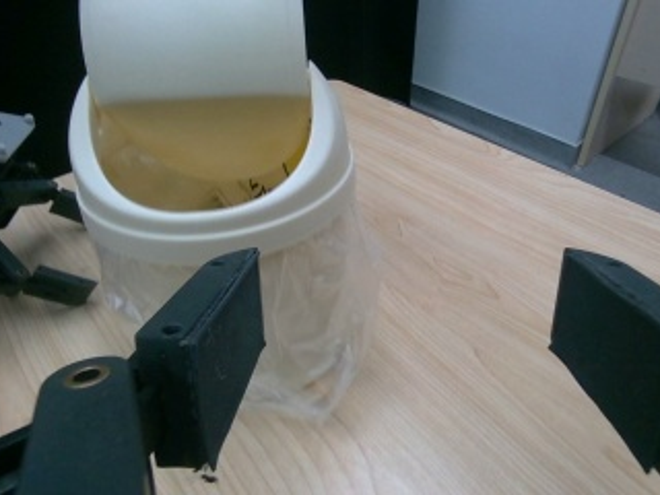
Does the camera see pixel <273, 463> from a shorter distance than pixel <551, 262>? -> yes
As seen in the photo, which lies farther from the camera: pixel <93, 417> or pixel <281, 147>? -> pixel <281, 147>
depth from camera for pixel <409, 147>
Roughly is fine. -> about 0.49 m
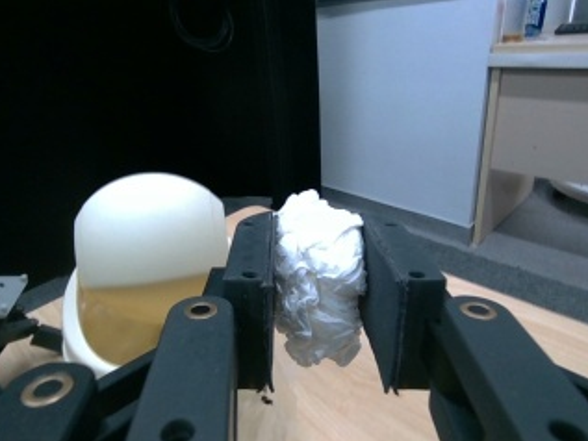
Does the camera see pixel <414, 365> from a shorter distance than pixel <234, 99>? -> yes
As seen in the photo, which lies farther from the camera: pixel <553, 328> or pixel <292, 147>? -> pixel <292, 147>
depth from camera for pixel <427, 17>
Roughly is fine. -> about 1.36 m
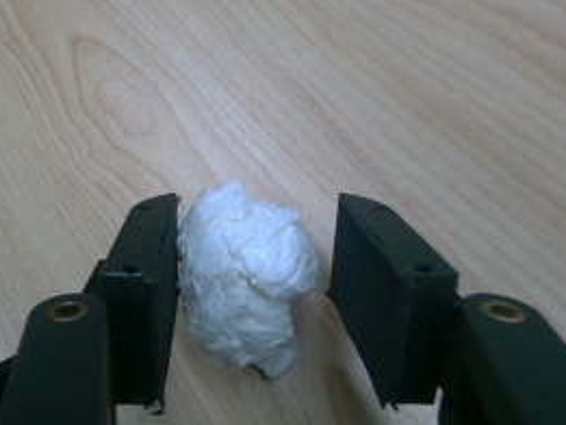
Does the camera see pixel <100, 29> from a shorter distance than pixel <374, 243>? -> no
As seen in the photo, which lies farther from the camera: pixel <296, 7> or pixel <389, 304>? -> pixel <296, 7>
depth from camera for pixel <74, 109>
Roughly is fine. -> about 0.14 m
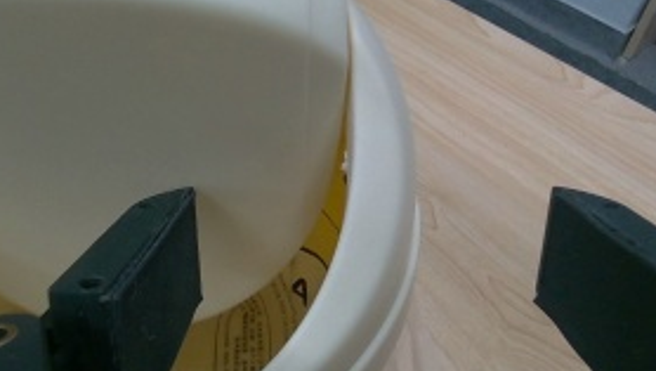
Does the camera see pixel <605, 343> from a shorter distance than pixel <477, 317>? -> yes
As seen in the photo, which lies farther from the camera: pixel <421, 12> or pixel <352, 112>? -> pixel <421, 12>
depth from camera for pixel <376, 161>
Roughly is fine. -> about 0.09 m
